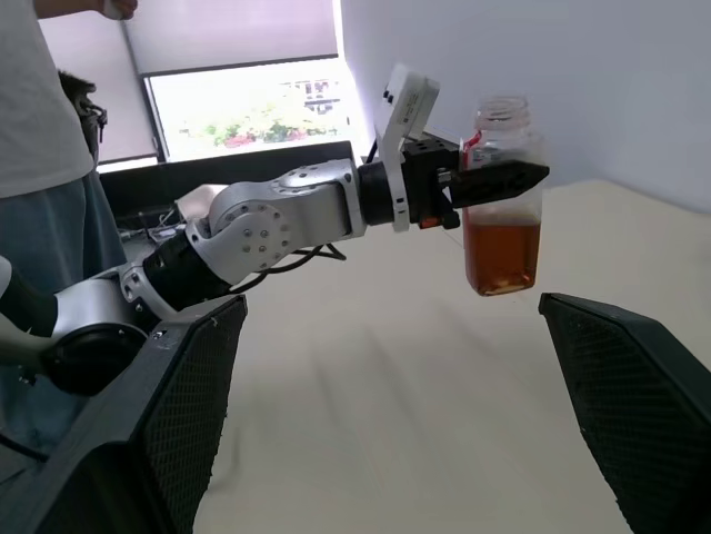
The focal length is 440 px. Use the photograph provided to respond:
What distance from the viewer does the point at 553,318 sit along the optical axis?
0.10 meters

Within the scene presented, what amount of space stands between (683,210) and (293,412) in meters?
0.67

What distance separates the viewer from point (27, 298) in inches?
11.15

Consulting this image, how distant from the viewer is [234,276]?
1.045 feet

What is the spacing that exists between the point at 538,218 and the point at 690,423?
0.29m

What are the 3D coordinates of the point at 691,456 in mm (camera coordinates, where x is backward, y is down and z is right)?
(-60, 26, 48)

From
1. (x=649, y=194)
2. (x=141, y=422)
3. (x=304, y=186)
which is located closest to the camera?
(x=141, y=422)

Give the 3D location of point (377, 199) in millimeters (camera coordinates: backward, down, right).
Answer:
(-322, -50, 20)

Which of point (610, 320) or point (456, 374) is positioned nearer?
point (610, 320)

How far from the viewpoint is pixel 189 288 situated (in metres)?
0.32

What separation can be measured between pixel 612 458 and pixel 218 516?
0.30 m

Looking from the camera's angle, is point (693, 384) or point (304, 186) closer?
point (693, 384)

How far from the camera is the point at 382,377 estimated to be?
0.41m

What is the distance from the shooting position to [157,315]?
31.7cm

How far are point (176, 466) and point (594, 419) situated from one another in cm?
7.5

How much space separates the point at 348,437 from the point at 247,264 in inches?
6.50

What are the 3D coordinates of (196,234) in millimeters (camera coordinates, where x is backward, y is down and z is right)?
(-309, -24, -110)

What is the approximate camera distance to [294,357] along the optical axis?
0.45m

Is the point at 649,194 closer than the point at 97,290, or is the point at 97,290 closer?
the point at 97,290

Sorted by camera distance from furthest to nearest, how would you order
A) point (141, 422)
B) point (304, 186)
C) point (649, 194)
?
point (649, 194), point (304, 186), point (141, 422)

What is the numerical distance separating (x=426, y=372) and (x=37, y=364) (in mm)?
312

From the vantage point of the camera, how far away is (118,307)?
0.31 metres

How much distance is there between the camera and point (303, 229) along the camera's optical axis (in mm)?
317
